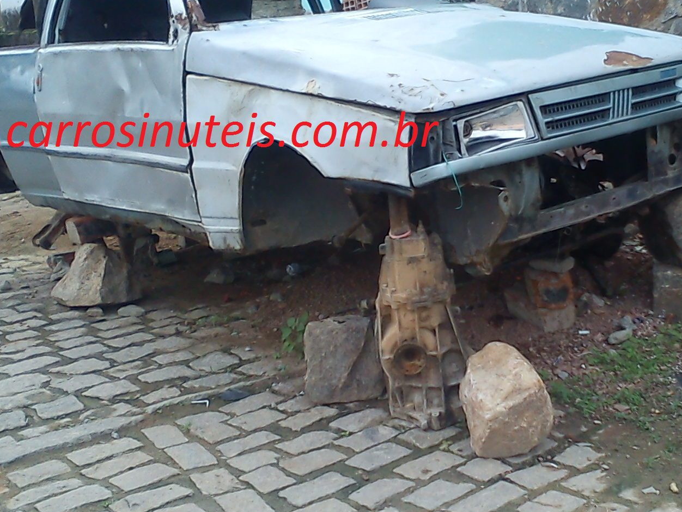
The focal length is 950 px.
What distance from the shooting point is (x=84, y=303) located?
5.44 m

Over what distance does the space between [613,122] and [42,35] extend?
3144mm

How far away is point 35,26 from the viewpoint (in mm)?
5762

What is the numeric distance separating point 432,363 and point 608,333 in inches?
41.0

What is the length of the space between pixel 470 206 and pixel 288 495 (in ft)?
3.85

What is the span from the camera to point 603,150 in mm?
4045

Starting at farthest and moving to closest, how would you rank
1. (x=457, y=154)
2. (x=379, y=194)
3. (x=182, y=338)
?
(x=182, y=338), (x=379, y=194), (x=457, y=154)

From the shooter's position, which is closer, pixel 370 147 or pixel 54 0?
pixel 370 147

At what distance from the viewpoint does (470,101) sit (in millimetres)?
2996

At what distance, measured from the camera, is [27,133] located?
17.4 ft

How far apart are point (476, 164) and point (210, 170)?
4.46 feet

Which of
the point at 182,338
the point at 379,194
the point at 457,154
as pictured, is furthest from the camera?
the point at 182,338

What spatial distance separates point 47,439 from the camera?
3.77m

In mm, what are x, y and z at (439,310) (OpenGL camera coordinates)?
(361, -199, -3469)

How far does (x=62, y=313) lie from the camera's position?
5.48m

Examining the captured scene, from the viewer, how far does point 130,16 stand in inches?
219

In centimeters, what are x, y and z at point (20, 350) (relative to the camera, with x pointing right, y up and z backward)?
(-159, -47, -488)

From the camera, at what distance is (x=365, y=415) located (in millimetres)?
3710

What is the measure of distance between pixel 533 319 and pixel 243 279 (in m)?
2.06

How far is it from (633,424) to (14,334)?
10.7ft

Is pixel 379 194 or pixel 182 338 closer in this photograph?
pixel 379 194

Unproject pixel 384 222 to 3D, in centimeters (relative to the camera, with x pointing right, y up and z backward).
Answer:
(18, 14, -390)
